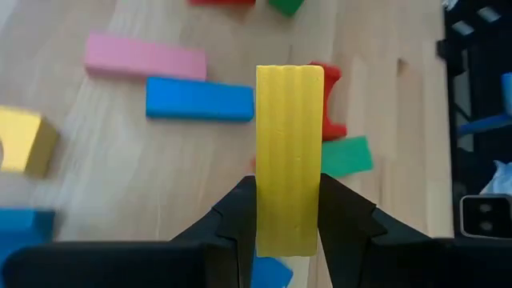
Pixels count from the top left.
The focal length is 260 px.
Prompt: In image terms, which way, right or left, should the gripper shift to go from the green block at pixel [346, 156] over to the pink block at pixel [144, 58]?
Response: Left

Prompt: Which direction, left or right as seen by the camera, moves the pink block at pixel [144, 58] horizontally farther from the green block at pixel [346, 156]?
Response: Left

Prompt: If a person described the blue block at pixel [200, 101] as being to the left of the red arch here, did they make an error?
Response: No

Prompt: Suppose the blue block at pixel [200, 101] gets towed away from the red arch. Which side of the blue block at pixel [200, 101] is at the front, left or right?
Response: Left

